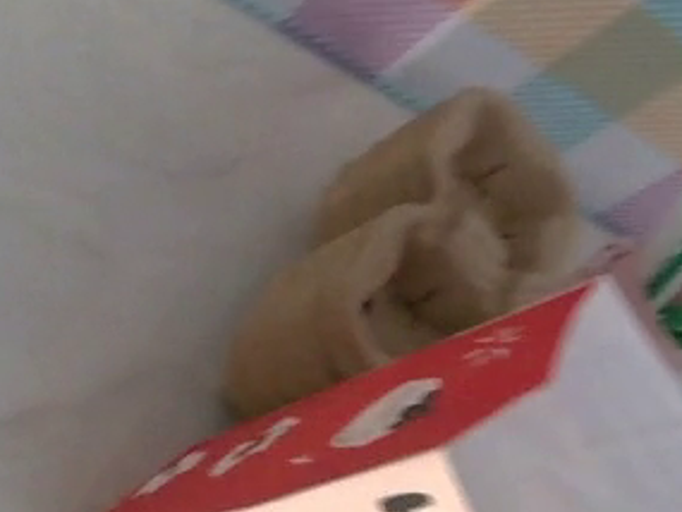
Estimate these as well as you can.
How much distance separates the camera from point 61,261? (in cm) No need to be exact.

49 centimeters.

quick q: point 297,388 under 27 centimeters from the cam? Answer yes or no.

No.

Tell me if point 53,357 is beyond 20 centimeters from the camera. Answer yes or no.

Yes.

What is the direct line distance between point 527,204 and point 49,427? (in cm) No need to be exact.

29 centimeters.

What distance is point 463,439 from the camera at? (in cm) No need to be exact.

24 centimeters.

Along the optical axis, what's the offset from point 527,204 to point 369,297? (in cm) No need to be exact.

-7 centimeters.

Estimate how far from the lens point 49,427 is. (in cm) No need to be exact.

45 centimeters.

